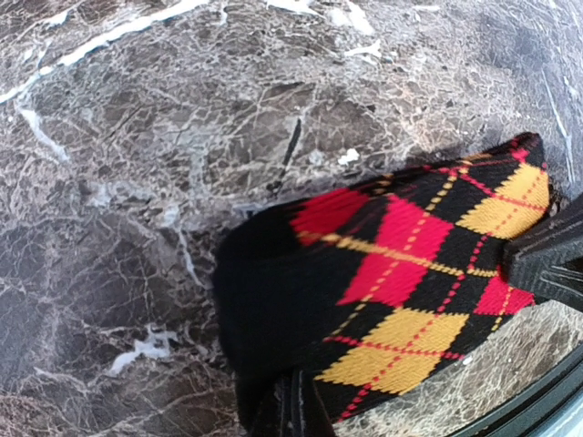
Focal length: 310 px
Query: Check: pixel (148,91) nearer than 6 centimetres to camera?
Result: no
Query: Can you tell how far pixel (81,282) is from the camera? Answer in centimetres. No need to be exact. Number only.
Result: 9
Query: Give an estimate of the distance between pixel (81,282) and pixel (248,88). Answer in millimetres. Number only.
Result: 88
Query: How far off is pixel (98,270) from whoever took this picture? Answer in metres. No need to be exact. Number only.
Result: 0.09
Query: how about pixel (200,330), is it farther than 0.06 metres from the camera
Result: yes
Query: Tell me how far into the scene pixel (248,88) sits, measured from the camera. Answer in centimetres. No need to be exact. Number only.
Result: 10
